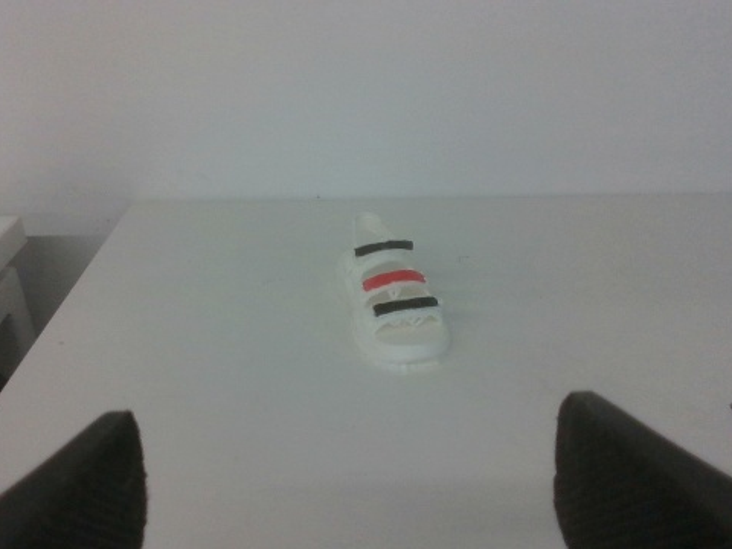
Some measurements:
[INFO] the surface at (208,64) distance from viewpoint: 60.0 cm
[INFO] the surface at (415,333) distance from viewpoint: 43.6 cm
[INFO] the shoe at (397,305) distance from viewpoint: 43.0 cm
[INFO] the surface at (212,218) distance from viewpoint: 63.5 cm
[INFO] the surface at (699,240) distance from viewpoint: 59.0 cm
